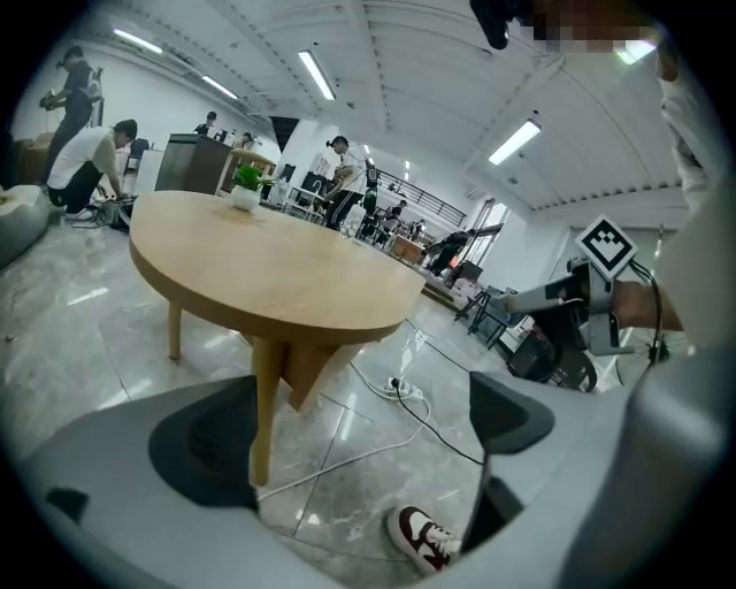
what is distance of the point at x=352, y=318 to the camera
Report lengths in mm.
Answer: 129 millimetres
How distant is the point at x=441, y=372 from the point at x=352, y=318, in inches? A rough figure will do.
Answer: 43 inches
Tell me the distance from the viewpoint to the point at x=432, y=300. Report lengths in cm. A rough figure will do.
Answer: 301 centimetres
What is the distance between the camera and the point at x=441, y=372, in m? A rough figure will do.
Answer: 0.99 metres
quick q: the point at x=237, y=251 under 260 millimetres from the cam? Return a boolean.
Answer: true
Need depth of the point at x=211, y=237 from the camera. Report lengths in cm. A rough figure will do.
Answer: 13 centimetres
